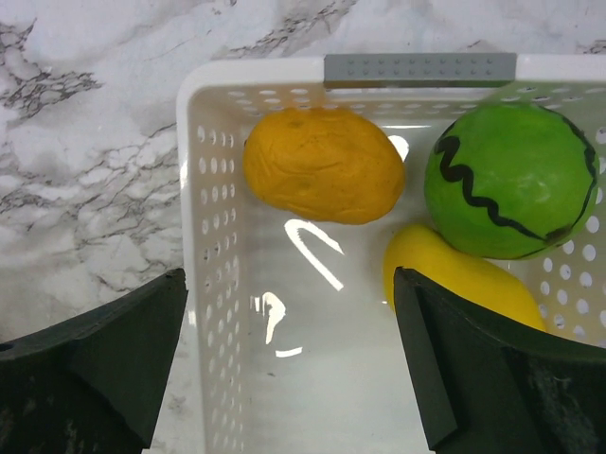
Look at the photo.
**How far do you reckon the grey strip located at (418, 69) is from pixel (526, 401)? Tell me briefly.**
approx 13.4 cm

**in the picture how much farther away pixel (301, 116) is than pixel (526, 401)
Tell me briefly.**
Estimated 13.0 cm.

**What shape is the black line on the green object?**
Wavy, like a zigzag

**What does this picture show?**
A gripper's two dark fingers reach over a white basket holding an orange, a green and a yellow object, on a marbled surface.

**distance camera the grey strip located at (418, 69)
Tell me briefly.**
Maybe 15.4 cm.

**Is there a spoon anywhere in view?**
No, there is no spoon in view.

